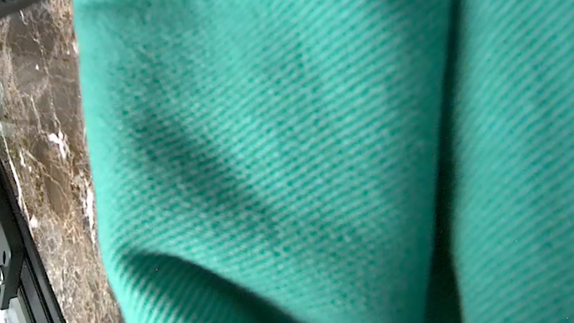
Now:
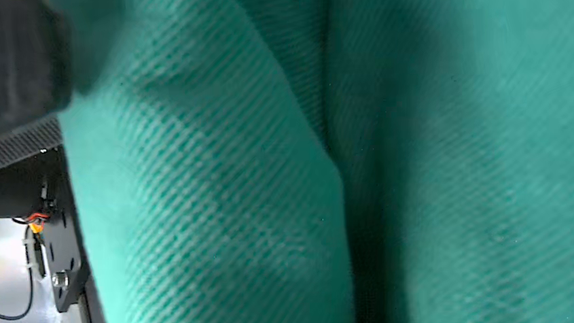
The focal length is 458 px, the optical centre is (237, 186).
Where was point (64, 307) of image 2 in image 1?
[4, 303]
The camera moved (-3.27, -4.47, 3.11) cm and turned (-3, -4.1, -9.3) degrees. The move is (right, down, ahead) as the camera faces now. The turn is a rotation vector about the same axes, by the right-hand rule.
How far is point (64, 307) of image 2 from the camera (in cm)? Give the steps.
Same point in image 1: (4, 303)
Lens distortion: small, but non-square pixels can throw off triangulation
Depth ≈ 32.1 cm
